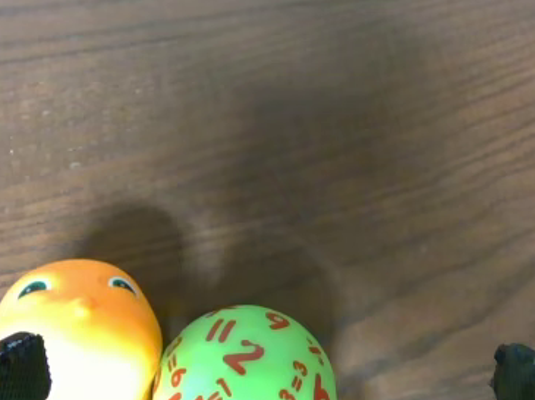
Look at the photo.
Is a small leftward camera yaw a good way to centre the yellow duck?

yes

To put the yellow duck at the image centre by sliding the object itself, should it move right or left?

right

